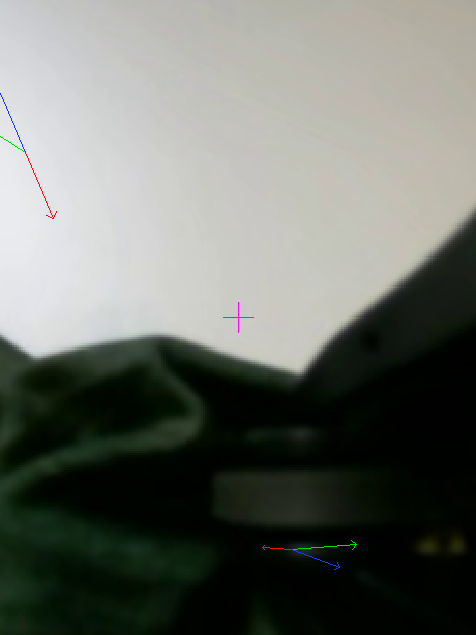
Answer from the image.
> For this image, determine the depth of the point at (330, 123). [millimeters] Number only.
189
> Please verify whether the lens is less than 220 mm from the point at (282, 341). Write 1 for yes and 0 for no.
1
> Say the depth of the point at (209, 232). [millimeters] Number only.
174
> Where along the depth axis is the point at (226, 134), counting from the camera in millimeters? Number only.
187
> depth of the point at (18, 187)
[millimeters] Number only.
180
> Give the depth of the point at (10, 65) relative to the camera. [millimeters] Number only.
196
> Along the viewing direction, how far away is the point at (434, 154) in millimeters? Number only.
184
